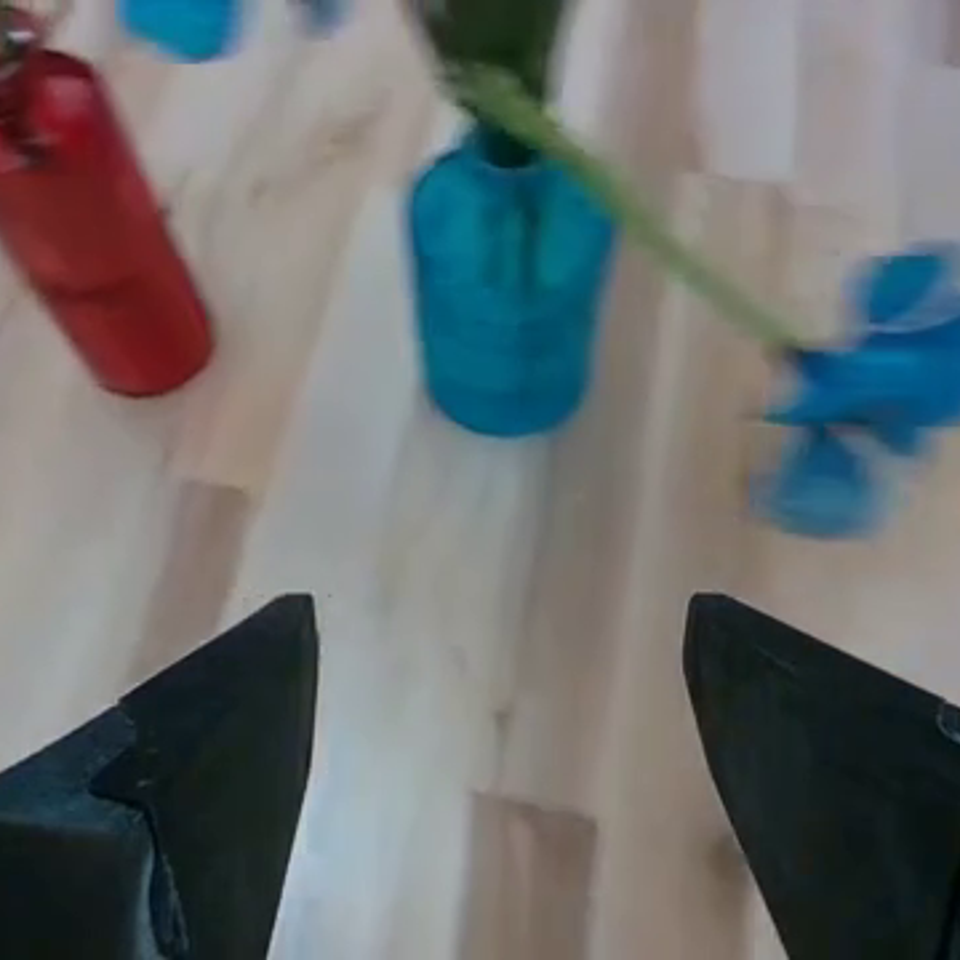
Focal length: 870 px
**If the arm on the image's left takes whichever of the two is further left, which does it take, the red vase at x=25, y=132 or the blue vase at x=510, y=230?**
The red vase.

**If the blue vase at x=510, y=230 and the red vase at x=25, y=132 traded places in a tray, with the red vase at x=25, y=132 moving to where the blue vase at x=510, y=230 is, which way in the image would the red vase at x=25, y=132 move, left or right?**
Right.

